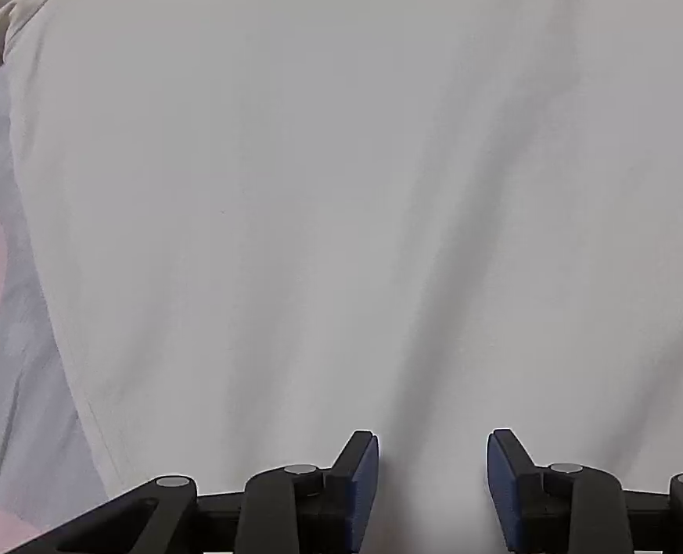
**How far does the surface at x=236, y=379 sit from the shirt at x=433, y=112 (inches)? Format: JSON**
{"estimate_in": 5.4}

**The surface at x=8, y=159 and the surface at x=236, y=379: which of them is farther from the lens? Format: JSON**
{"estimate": "surface at x=8, y=159"}

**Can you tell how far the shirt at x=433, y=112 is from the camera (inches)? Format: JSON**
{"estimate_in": 9.5}

